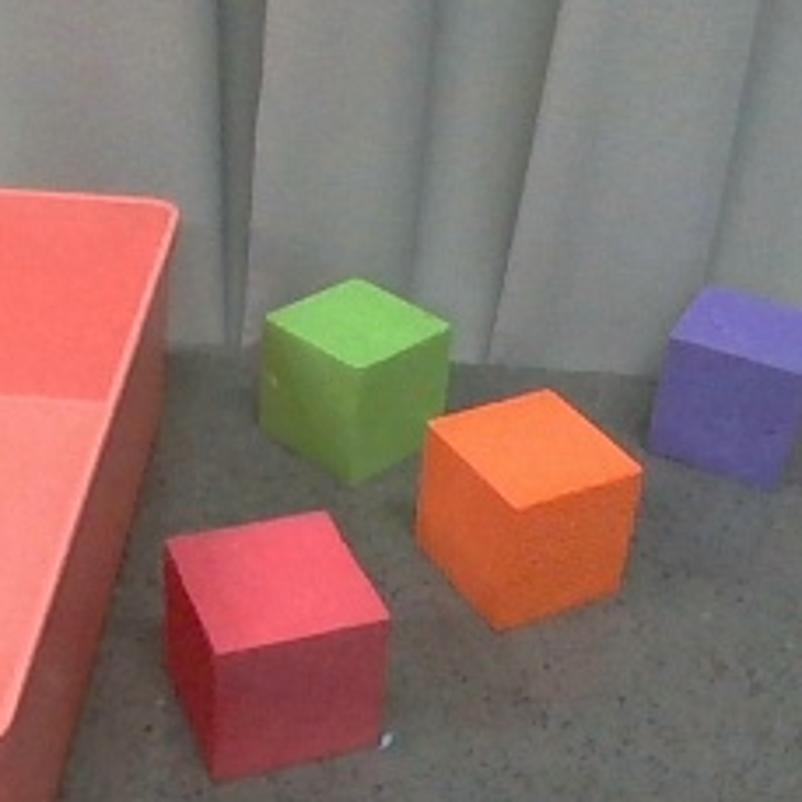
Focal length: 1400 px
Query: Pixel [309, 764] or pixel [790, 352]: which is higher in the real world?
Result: pixel [790, 352]
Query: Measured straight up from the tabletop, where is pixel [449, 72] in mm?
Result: 144 millimeters
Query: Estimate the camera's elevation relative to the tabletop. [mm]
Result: 347 millimeters
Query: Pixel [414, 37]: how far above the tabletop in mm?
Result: 163 millimeters
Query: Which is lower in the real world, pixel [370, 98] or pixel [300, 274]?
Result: pixel [300, 274]
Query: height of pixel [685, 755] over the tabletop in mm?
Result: 0 millimeters
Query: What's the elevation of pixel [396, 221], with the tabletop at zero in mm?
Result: 74 millimeters
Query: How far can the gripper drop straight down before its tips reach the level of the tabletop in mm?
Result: 276 millimeters
